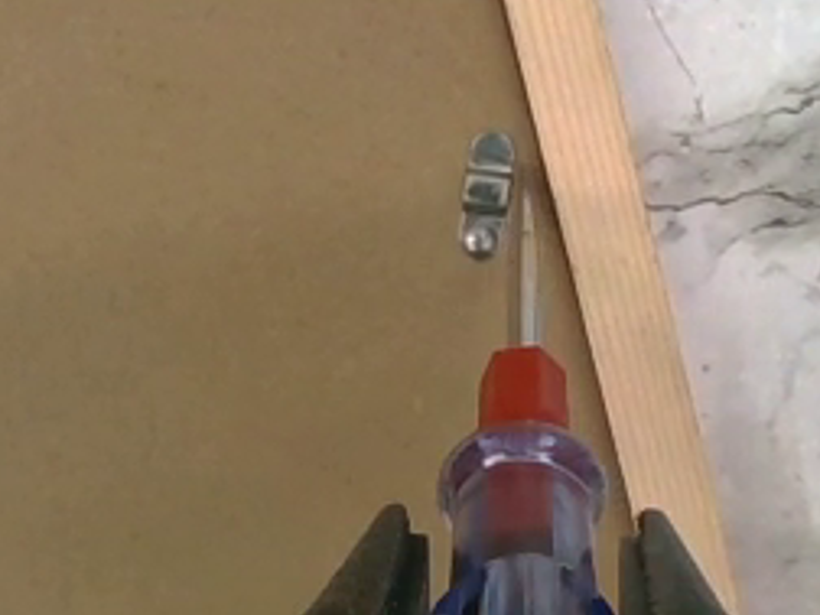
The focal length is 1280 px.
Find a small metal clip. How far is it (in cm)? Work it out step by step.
Pixel: (486, 180)
Endpoints: (483, 258), (490, 132)
Size in pixels = √((490 − 483)² + (258 − 132)²) = 126 px
Real size ≈ 2.2 cm
Depth = focal length × real size ÷ size in pixels = 1280 × 2.2 ÷ 126 = 22.3 cm
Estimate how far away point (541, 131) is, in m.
0.219
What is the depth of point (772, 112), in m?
0.237
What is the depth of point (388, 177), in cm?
22.7
